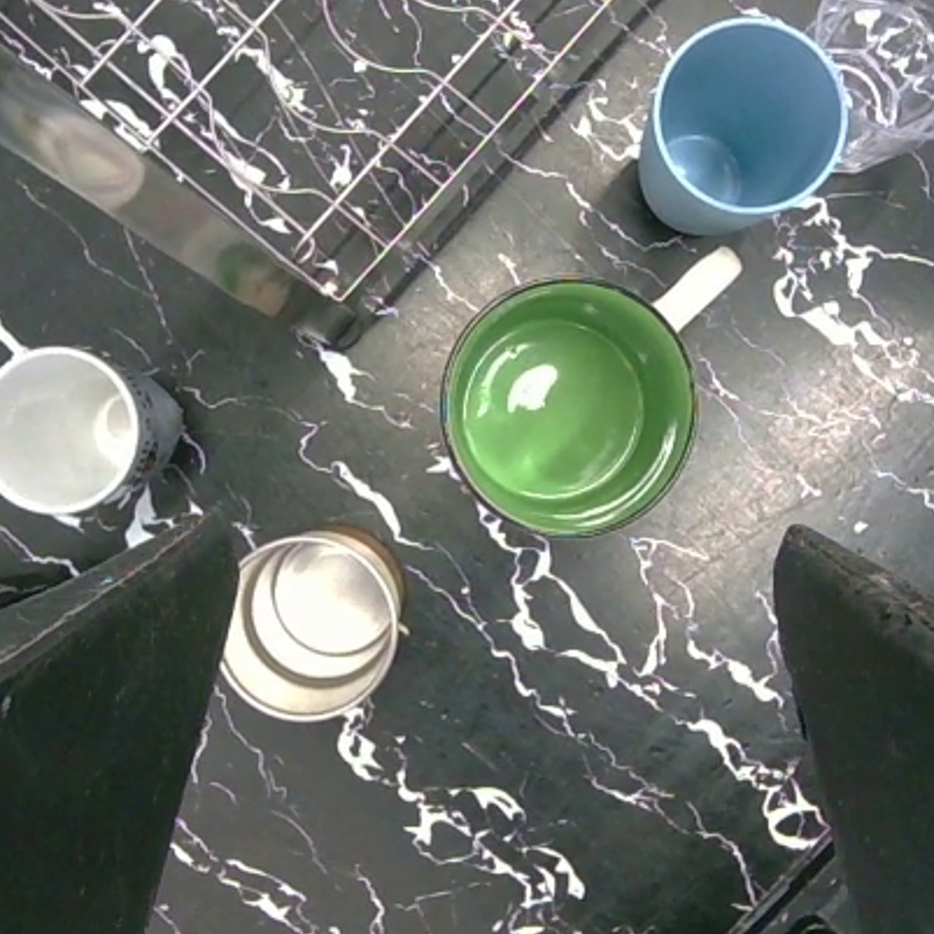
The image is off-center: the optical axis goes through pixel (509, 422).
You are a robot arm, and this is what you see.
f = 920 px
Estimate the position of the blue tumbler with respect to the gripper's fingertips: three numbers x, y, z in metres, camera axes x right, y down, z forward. 0.114, -0.157, 0.282
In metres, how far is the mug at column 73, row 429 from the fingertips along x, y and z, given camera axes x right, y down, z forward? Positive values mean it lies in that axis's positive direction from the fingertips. -0.180, -0.016, 0.231
